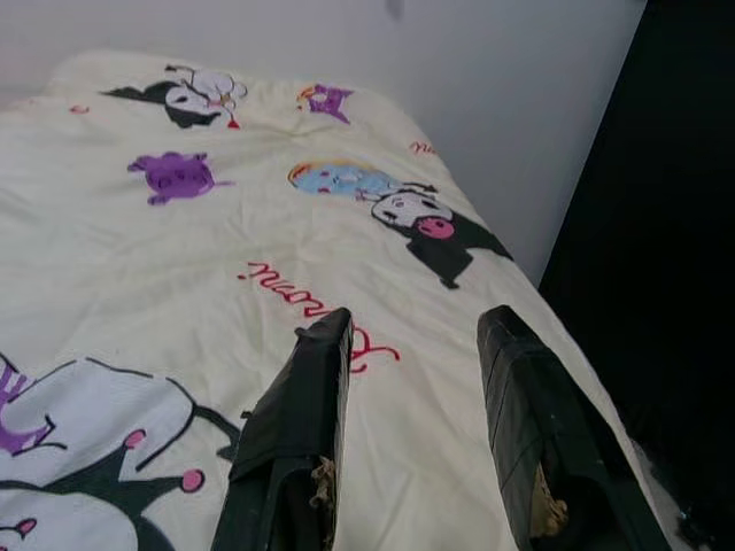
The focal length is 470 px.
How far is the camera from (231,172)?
1.813ft

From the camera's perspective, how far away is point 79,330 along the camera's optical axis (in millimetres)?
280

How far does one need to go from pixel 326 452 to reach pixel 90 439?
214 mm

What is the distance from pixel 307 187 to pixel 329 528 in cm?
50.6

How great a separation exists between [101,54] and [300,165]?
0.485 m

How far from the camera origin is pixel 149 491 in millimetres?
212

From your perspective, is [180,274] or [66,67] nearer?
[180,274]

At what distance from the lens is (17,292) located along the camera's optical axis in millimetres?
305

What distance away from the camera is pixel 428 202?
1.841ft

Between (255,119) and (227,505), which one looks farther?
(255,119)

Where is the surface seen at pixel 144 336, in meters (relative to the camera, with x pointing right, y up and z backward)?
(-0.136, -0.040, -0.283)

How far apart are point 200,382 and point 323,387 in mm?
209

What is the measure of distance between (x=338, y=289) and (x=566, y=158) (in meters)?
0.837

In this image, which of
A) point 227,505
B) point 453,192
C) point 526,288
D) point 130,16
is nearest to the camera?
point 227,505

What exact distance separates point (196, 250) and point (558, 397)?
1.205 feet

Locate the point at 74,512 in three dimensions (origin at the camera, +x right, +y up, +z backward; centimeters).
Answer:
(-12.7, -10.4, -20.1)

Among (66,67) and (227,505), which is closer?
(227,505)

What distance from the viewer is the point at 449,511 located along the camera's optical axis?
231mm

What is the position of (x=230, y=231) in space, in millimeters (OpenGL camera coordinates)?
(-128, 38, -437)

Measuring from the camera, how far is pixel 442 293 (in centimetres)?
39.5

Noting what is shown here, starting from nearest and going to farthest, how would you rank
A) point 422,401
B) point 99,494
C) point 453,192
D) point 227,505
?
point 227,505 < point 99,494 < point 422,401 < point 453,192

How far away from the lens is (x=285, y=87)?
0.840 meters

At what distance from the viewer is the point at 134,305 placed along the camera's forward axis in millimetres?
308
